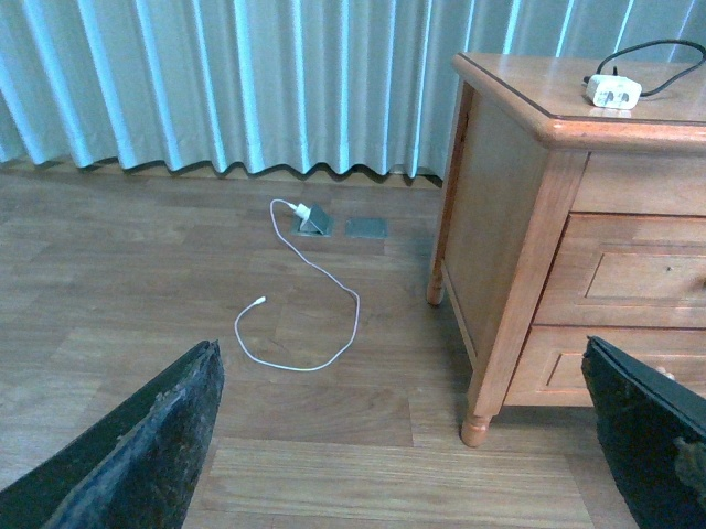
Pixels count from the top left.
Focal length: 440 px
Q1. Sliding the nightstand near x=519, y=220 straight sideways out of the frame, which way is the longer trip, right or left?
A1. left

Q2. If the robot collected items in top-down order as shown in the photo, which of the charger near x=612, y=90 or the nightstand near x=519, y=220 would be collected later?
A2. the nightstand

